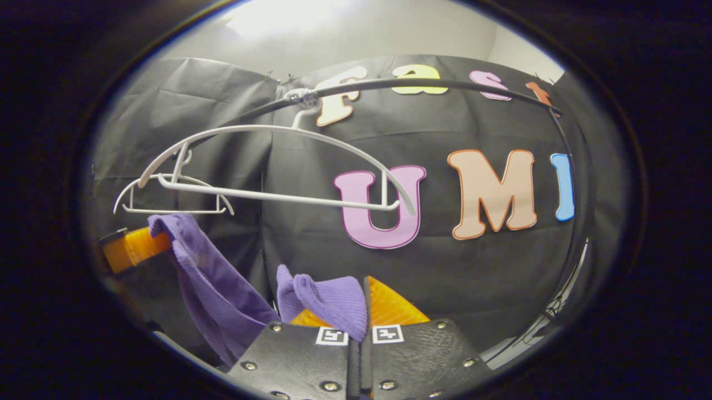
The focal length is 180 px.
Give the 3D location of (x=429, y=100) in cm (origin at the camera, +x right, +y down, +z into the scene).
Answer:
(27.5, -44.7, 52.1)

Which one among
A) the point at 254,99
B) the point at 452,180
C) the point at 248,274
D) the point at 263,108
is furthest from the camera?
the point at 254,99

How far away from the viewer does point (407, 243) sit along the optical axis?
530mm

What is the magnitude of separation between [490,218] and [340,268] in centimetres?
53.8

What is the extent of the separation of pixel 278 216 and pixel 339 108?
0.55m

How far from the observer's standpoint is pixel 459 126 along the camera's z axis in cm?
47.9

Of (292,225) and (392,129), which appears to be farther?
(292,225)

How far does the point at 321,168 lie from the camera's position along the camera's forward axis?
0.65 m

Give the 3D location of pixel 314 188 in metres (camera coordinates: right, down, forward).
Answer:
(-0.160, -0.071, 0.644)

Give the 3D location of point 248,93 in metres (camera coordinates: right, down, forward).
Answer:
(-0.522, -0.606, 0.563)

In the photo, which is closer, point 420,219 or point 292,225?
point 420,219

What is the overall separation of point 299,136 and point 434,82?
2.056 feet

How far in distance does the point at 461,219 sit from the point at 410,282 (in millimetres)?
283

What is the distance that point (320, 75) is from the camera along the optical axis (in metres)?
0.70

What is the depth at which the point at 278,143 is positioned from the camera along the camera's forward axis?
676mm

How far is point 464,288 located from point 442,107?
2.375 feet

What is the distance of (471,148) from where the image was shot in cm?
46.1

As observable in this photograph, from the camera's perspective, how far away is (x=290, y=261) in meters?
0.61

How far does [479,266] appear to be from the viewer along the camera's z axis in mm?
441

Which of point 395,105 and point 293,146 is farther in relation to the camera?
point 293,146

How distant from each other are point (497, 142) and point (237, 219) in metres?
0.97

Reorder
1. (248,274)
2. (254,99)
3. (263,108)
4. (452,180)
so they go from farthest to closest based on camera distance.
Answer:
(254,99) → (248,274) → (452,180) → (263,108)

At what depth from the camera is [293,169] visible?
0.66 metres
